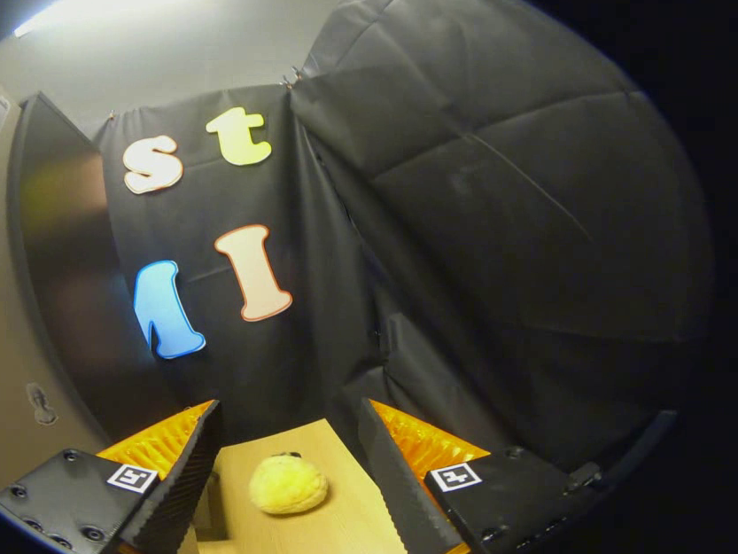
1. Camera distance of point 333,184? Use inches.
about 32.2 in
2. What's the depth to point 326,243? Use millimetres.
about 853 mm
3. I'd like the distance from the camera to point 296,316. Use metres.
about 0.839 m
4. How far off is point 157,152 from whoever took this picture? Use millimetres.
about 609 mm
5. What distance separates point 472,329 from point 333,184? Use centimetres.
about 60.1 cm
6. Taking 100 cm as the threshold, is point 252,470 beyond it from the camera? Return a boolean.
false
